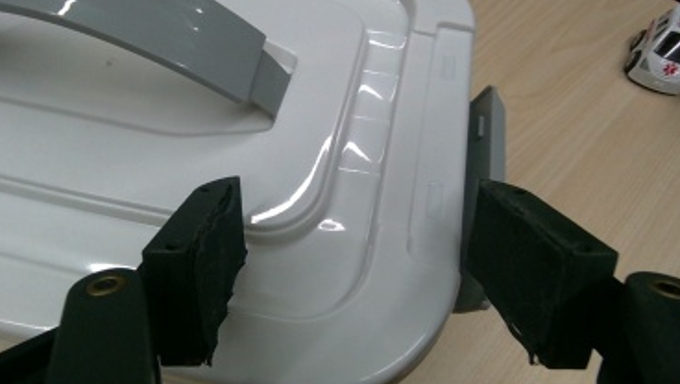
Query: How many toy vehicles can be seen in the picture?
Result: Just one.
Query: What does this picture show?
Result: It shows a robot gripper's dark fingers at the edge of a white plastic container lid with grey fittings, with a small toy vehicle nearby on a wood-look surface.
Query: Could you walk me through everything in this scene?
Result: A glossy white plastic lid with a grey handle on top and a grey clip at its side fills much of the view, resting on a light wood-grain surface. Two dark gripper fingers reach in from the bottom, one over the lid and one beside its right edge. Part of a small white toy vehicle with a red symbol shows in the top right corner.
Query: Tell me how much more distant pixel (322, 12) is than pixel (355, 235).
Result: 6.1 cm.
Query: Distance of pixel (206, 168) from the lens?
Result: 13.0 cm.
Query: Camera-to-spot at (117, 23) range?
Result: 12.0 cm.
